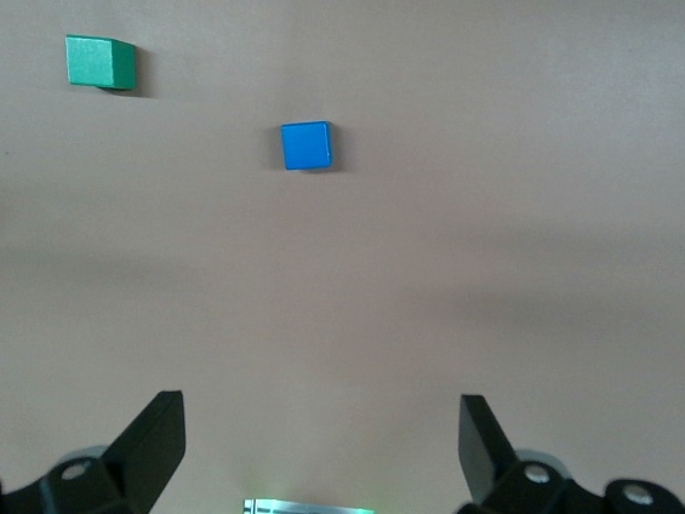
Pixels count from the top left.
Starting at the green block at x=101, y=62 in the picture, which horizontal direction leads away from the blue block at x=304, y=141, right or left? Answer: left
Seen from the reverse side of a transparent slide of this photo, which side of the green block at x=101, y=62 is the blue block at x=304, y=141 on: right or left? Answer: left
